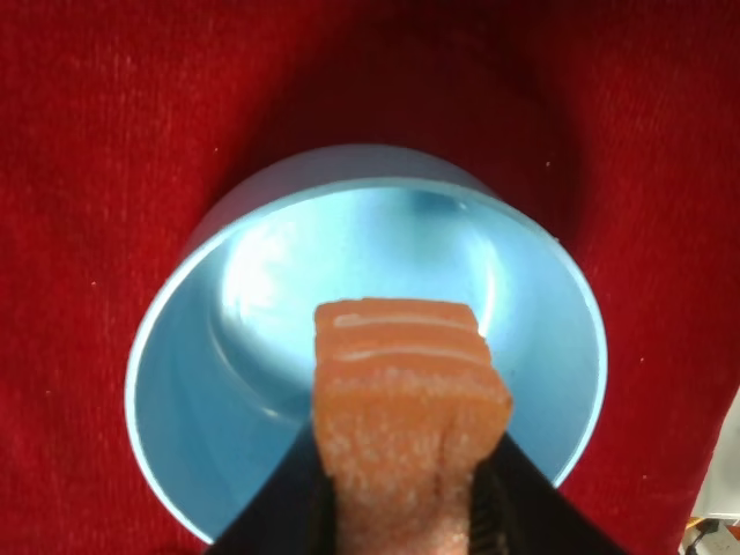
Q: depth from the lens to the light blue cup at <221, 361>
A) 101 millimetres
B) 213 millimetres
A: B
